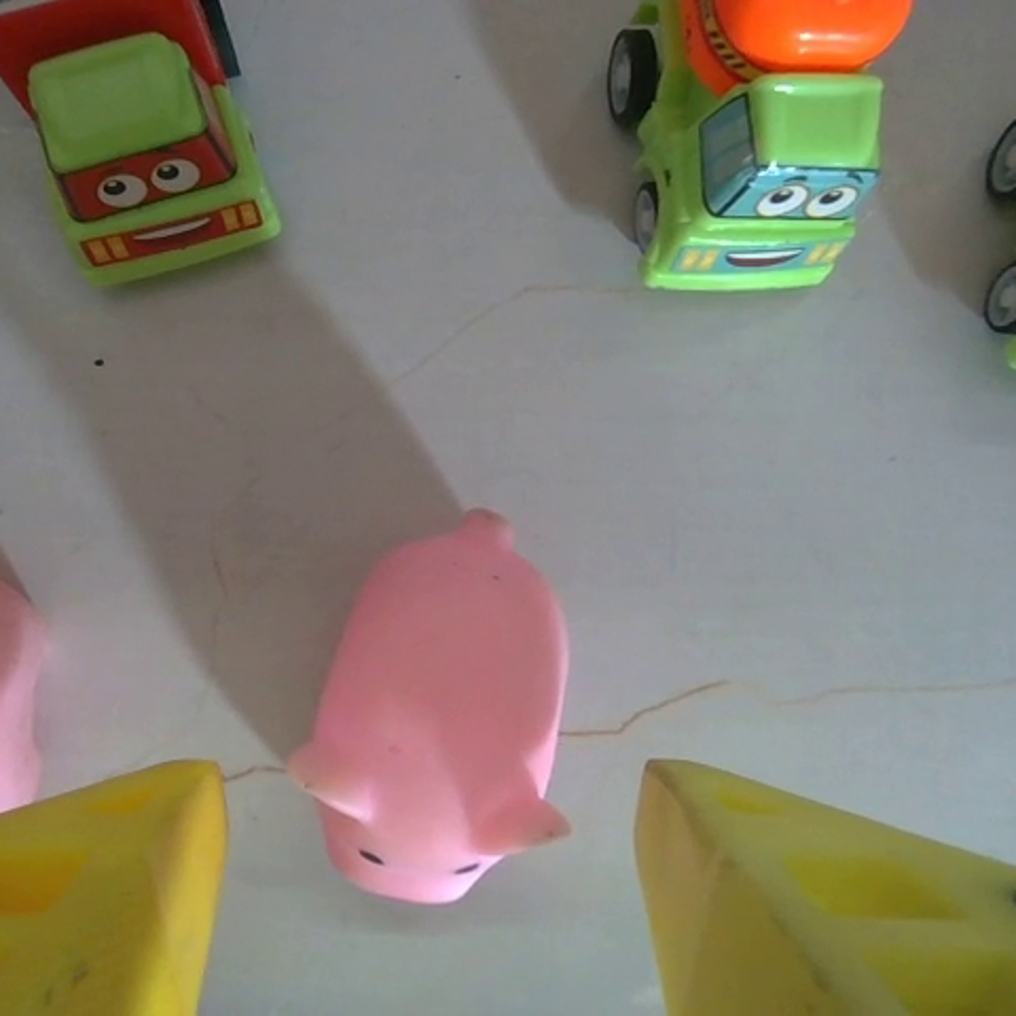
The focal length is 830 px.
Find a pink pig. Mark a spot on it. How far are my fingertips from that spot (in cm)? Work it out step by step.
Where the fingertips would meet: pixel (435, 805), depth ≈ 9.4 cm
Pink pig: pixel (424, 763), depth ≈ 9.6 cm
Forward = object depth − fingertip depth = 9.6 − 9.4 = 0.2 cm
Right of the fingertips ≈ -0.1 cm
Down from the fingertips ≈ -0.4 cm
Total distance = √(forward² + right² + down²) = √(0.2² + (-0.1)² + (-0.4)²) = 0.5 cm
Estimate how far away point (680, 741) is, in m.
0.121
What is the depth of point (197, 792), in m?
0.083
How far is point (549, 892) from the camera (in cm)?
11.8
